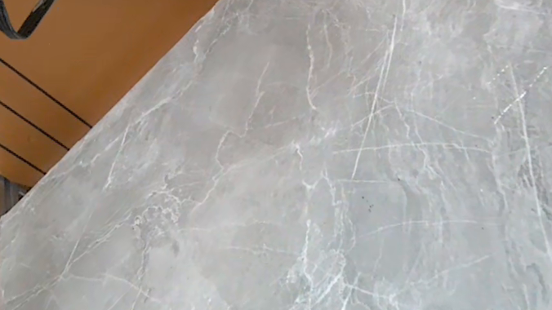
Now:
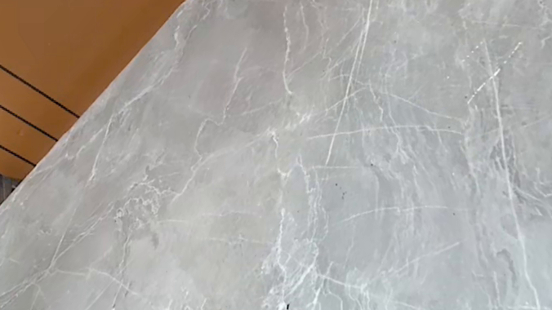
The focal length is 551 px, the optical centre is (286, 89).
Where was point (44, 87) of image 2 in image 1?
[57, 94]
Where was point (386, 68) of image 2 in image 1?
[412, 87]
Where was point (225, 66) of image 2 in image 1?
[247, 80]
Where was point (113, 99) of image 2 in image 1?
[130, 108]
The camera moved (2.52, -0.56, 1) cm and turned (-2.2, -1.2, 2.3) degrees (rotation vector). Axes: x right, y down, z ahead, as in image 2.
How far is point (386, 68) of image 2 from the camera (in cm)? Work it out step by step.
Same point in image 1: (412, 87)
Lens distortion: small
Without the rotation = (412, 87) rotated by (2.2, 1.2, -2.3) degrees = (424, 60)
Parallax in x = 424 - 386 = 38 px
Pixels from centre = 424 - 286 = 138 px
Depth = (focal length * move right - pixels from centre * move ahead) / parallax = (551 * 2.52 - 138 * 1) / 38 = (1388.52 - 138) / 38 = 1250.52 / 38 = 32.9 cm
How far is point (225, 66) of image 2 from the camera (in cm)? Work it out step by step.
Same point in image 1: (247, 80)
Lens distortion: small
Without the rotation = (247, 80) rotated by (2.2, 1.2, -2.3) degrees = (258, 60)
Parallax in x = 258 - 225 = 33 px
Pixels from centre = 258 - 286 = -28 px
Depth = (focal length * move right - pixels from centre * move ahead) / parallax = (551 * 2.52 - (-28) * 1) / 33 = (1388.52 - (-28)) / 33 = 1416.52 / 33 = 42.9 cm
